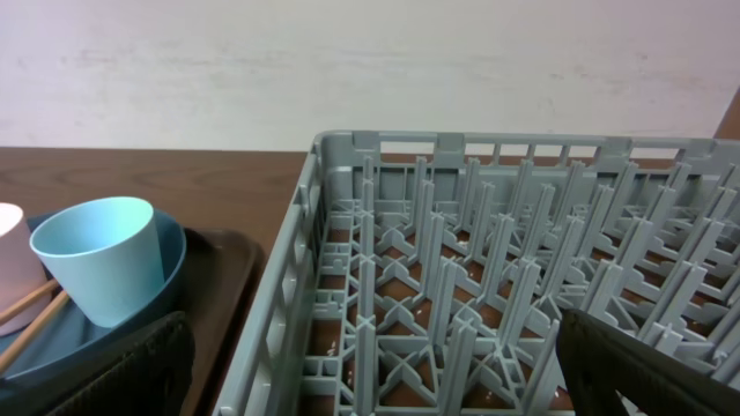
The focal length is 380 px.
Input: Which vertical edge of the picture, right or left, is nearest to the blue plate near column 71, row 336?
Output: left
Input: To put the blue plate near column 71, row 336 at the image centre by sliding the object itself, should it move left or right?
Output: right
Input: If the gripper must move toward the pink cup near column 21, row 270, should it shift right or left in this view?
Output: left
